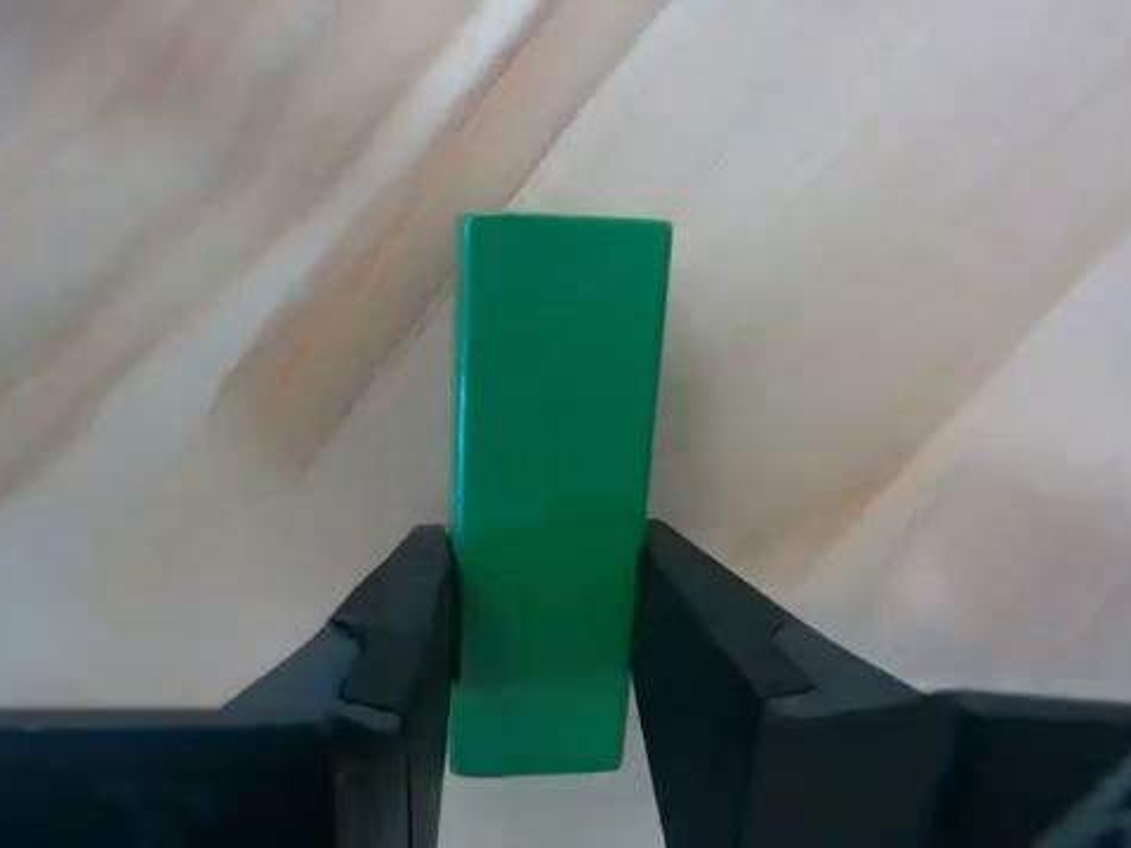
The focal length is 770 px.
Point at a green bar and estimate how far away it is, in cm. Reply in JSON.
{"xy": [561, 274], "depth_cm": 8.6}
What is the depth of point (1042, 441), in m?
0.126
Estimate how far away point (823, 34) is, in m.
0.106
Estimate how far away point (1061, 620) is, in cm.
13.5
